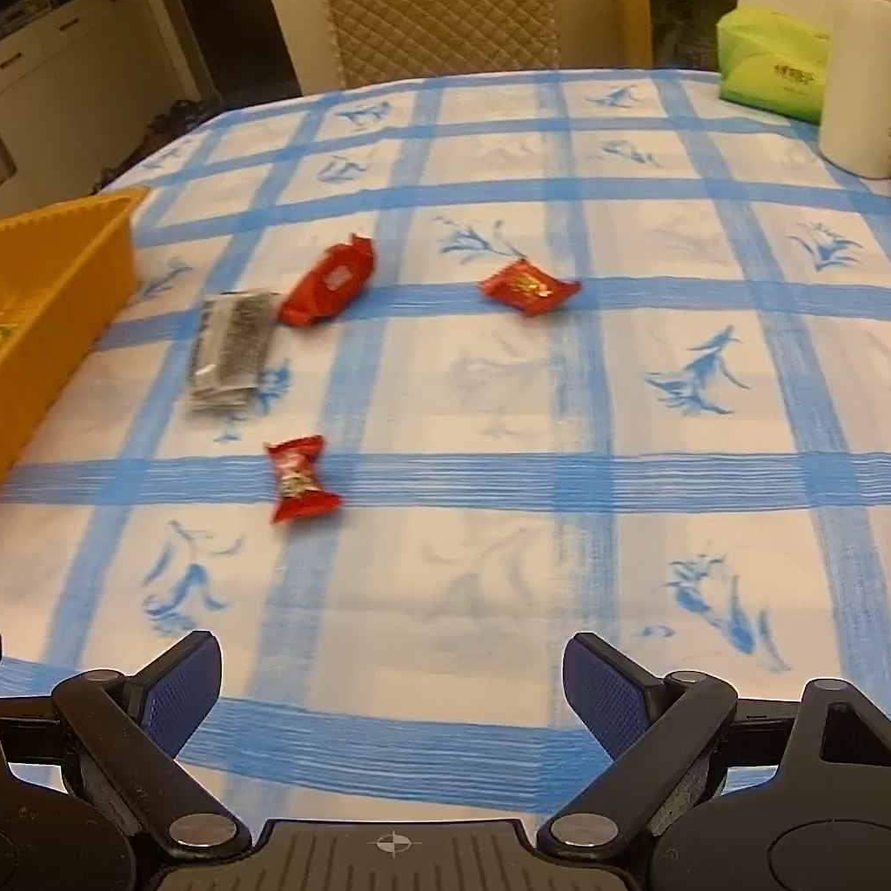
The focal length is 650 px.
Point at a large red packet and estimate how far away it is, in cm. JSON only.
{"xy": [328, 281], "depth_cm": 34.4}
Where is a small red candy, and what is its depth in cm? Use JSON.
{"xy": [528, 285], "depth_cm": 31.5}
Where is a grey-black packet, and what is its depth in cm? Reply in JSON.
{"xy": [231, 349], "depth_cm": 33.0}
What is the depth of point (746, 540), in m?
0.227
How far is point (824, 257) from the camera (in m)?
0.310
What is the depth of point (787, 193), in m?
0.354
